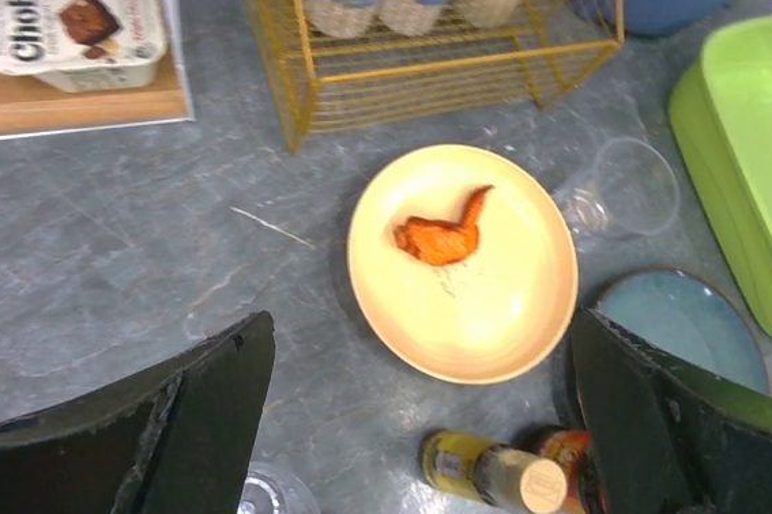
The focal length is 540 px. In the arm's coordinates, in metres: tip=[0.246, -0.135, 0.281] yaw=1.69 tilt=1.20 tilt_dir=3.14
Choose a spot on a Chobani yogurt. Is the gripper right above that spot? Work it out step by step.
Chobani yogurt: pixel (74, 22)
Going straight down, the gripper lands at: (312, 387)
Offset right in the picture ≈ -0.179 m
Offset up in the picture ≈ 0.228 m
Picture right, in the arm's axes = (cos(yaw), sin(yaw)) = (cos(1.69), sin(1.69)) = (-0.119, 0.993)
Picture up, in the arm's axes = (-sin(yaw), cos(yaw)) = (-0.993, -0.119)
Move = offset right × picture right + offset up × picture up = -0.179 × (-0.119, 0.993) + 0.228 × (-0.993, -0.119) = (-0.205, -0.205) m
Target = tip + move = (0.246, -0.135) + (-0.205, -0.205) = (0.041, -0.340) m
Length of the move = √((-0.205)² + (-0.205)²) = 0.290 m
Lined up (within 0.02 m)? 0.290 ≥ 0.02, so no
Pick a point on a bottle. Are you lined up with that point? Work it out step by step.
Bottle: pixel (464, 464)
Going straight down, the gripper lands at: (312, 387)
Offset right in the picture ≈ 0.088 m
Offset up in the picture ≈ -0.051 m
Picture right, in the arm's axes = (cos(yaw), sin(yaw)) = (cos(1.69), sin(1.69)) = (-0.119, 0.993)
Picture up, in the arm's axes = (-sin(yaw), cos(yaw)) = (-0.993, -0.119)
Move = offset right × picture right + offset up × picture up = 0.088 × (-0.119, 0.993) + (-0.051) × (-0.993, -0.119) = (0.040, 0.093) m
Target = tip + move = (0.246, -0.135) + (0.040, 0.093) = (0.286, -0.042) m
Length of the move = √(0.040² + 0.093²) = 0.101 m
Lined up (within 0.02 m)? 0.101 ≥ 0.02, so no
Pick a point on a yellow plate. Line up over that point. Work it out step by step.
Yellow plate: pixel (479, 320)
Going straight down, the gripper lands at: (312, 387)
Offset right in the picture ≈ 0.134 m
Offset up in the picture ≈ 0.057 m
Picture right, in the arm's axes = (cos(yaw), sin(yaw)) = (cos(1.69), sin(1.69)) = (-0.119, 0.993)
Picture up, in the arm's axes = (-sin(yaw), cos(yaw)) = (-0.993, -0.119)
Move = offset right × picture right + offset up × picture up = 0.134 × (-0.119, 0.993) + 0.057 × (-0.993, -0.119) = (-0.073, 0.126) m
Target = tip + move = (0.246, -0.135) + (-0.073, 0.126) = (0.173, -0.009) m
Length of the move = √((-0.073)² + 0.126²) = 0.146 m
Lined up before moving (within 0.02 m)? 0.146 ≥ 0.02, so no
